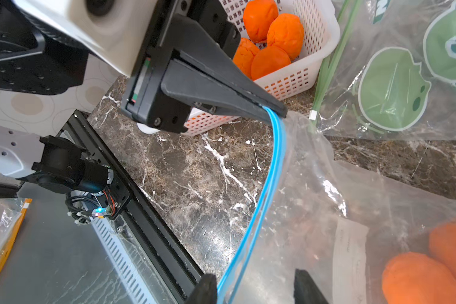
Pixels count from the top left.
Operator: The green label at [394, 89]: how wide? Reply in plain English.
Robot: To fit around the green label at [394, 89], the fingers should spread 0.09 metres.
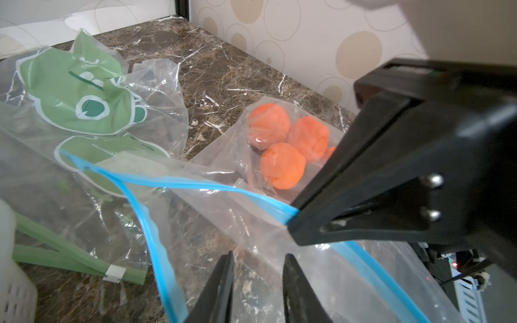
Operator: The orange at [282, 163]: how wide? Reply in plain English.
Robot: To fit around the orange at [282, 163], the fingers should spread 0.07 metres.
